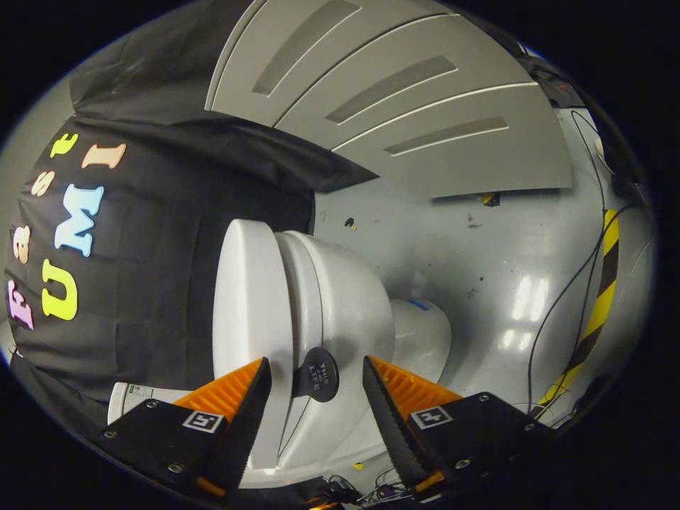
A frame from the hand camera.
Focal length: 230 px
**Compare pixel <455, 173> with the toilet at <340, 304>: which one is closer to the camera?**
the toilet at <340, 304>

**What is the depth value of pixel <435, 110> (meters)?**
0.189 m

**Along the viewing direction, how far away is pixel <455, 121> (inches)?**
7.8 in

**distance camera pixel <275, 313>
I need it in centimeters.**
15.1 cm

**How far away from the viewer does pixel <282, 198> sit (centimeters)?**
108.1 cm

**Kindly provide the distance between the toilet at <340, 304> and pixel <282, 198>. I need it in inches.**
39.9 in

